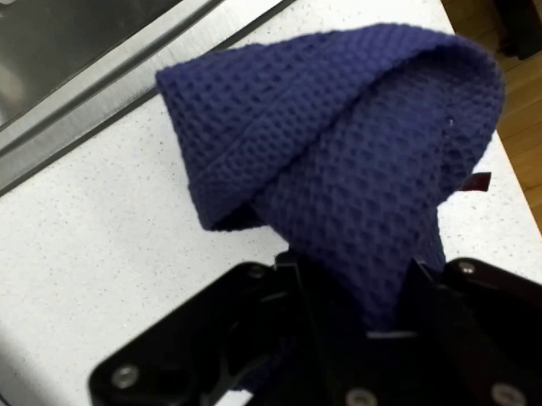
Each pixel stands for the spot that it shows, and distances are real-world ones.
**Question:** how far between point (x=266, y=26) and point (x=390, y=51)
**Answer:** 9.4 inches

**Question:** how far between point (x=494, y=193) and point (x=87, y=303)
**Answer:** 16.5 inches

**Question:** how far between point (x=17, y=294) and point (x=278, y=177)
**Answer:** 17.4 inches

